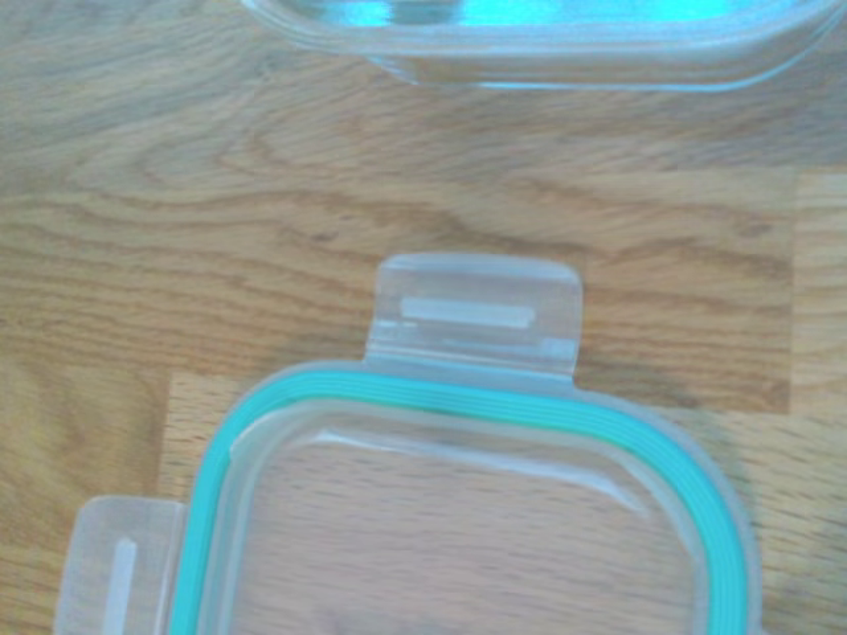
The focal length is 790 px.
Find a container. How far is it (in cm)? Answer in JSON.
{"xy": [675, 45], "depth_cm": 17.2}
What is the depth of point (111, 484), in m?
0.21
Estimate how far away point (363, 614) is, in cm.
18.0
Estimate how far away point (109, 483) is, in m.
0.21
